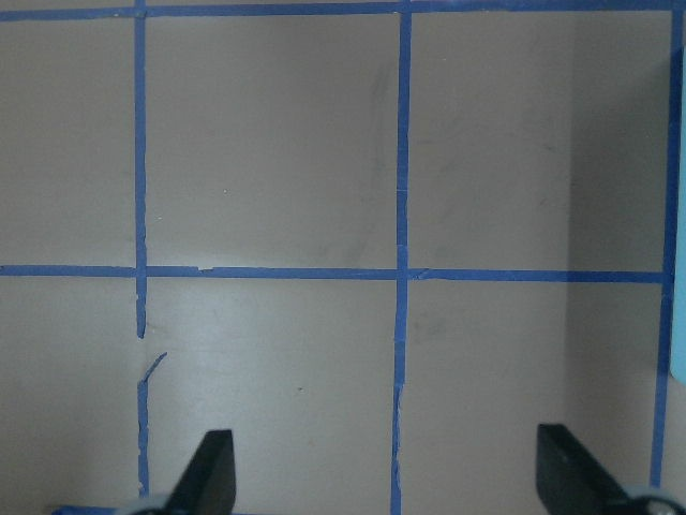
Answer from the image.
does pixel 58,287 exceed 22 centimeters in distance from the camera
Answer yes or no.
yes
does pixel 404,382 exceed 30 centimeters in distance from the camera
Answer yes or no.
yes
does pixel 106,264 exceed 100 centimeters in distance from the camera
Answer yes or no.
no
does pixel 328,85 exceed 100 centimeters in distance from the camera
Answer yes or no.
no
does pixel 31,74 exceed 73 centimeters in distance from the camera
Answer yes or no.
no
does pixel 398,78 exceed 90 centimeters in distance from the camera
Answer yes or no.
no
